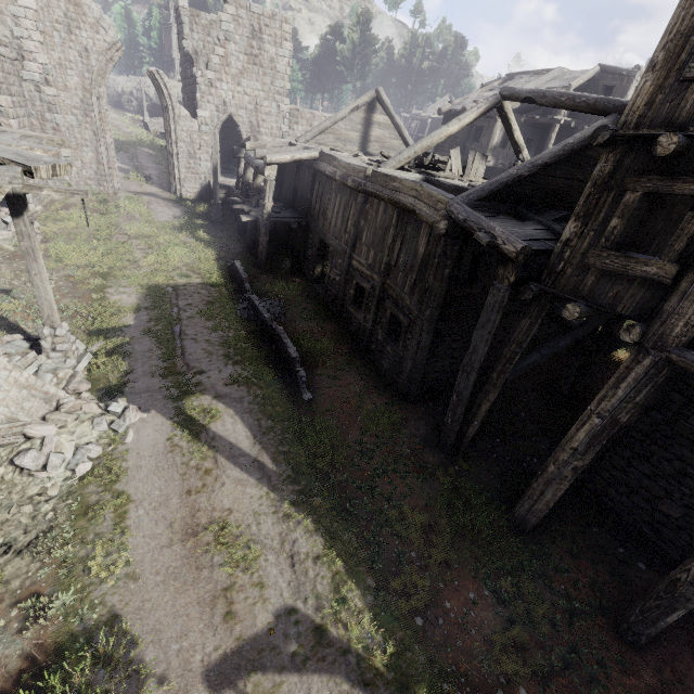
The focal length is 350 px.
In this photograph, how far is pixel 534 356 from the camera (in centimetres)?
865

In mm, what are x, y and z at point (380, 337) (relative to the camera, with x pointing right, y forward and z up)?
(1136, 11922, 317)

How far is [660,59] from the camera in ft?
17.6

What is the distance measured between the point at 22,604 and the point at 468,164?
17.9 meters

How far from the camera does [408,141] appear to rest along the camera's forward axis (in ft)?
63.3

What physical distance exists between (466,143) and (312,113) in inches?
459

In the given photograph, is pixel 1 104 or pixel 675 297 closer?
pixel 675 297

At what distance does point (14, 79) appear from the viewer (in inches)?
649

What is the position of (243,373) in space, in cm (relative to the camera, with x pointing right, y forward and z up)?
(-317, 1061, -81)

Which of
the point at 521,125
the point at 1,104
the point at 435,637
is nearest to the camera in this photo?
the point at 435,637

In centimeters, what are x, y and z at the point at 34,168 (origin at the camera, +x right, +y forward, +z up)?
(-305, 338, 174)

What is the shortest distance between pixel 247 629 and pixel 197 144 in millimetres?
26178

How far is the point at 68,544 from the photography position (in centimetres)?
620

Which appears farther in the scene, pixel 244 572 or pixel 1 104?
pixel 1 104

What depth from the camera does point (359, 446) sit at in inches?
364

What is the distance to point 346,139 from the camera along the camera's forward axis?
20047 millimetres

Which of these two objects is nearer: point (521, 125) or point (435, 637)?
point (435, 637)

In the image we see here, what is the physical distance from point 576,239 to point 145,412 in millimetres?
10360

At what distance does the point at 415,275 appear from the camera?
1000cm

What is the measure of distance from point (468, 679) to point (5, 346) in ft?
40.7

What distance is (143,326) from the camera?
1164 centimetres

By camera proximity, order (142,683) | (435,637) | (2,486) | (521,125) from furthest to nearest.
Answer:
(521,125) → (2,486) → (435,637) → (142,683)

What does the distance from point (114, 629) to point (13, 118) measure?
67.3 feet
